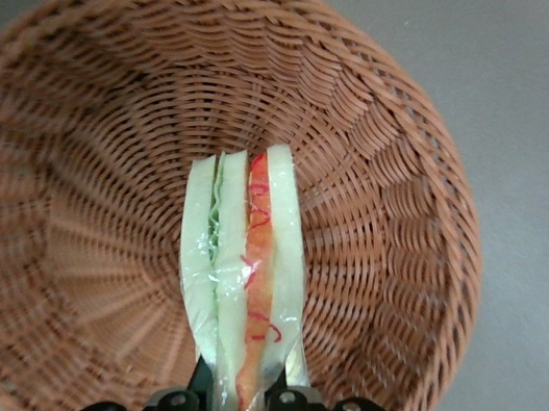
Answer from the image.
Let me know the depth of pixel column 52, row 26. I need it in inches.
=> It's about 7.5 in away.
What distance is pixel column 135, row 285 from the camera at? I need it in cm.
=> It's about 25.4 cm away.
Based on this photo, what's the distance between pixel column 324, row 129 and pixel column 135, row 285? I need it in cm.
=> approx 14.9 cm
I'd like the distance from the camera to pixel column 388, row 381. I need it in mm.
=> Around 219 mm.
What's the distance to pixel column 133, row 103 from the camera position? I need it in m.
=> Maybe 0.231 m.
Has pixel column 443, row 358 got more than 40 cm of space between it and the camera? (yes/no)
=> No
